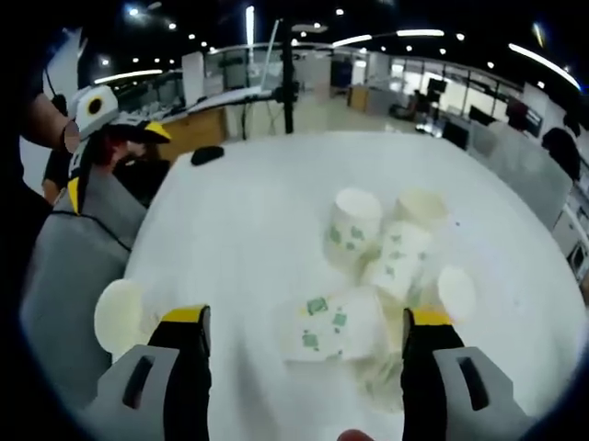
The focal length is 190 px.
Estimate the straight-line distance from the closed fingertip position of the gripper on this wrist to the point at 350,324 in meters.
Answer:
0.028

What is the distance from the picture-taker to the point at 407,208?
19.7cm

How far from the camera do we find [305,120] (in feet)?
11.493

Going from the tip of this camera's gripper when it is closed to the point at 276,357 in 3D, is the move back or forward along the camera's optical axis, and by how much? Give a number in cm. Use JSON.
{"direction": "forward", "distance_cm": 2.7}

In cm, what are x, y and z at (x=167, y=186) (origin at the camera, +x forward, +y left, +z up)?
(37.8, 32.9, 8.8)

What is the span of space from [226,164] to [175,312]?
1.385ft

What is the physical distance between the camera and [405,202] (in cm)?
20.3

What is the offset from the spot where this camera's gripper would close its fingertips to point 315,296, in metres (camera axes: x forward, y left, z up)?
(0.079, -0.001, -0.026)

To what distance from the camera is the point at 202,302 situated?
0.193 meters

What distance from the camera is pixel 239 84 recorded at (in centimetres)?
420.4

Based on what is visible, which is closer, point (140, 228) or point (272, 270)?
point (272, 270)

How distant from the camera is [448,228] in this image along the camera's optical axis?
0.940 feet

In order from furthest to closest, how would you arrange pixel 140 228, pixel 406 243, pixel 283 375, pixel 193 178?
pixel 193 178, pixel 140 228, pixel 406 243, pixel 283 375

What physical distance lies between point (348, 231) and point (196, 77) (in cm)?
615.7

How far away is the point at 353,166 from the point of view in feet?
1.419

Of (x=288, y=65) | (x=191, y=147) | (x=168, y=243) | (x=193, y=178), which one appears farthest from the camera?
(x=191, y=147)

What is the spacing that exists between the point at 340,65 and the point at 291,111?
16.941ft

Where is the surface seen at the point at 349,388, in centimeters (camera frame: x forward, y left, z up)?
(13.1, -4.2, -15.4)

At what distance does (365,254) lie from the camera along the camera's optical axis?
0.207m

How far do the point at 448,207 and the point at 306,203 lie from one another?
0.303 meters

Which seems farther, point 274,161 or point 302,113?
point 302,113

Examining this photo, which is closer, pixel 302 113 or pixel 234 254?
pixel 234 254

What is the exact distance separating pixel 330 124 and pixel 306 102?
211.7cm

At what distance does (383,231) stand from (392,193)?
18.9 cm

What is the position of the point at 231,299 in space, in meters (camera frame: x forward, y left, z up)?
(0.200, 0.083, -0.086)

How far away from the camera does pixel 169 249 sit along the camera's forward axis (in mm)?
247

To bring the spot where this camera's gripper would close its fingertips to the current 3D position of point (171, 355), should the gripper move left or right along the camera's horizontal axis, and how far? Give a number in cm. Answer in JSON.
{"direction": "left", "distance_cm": 6.7}
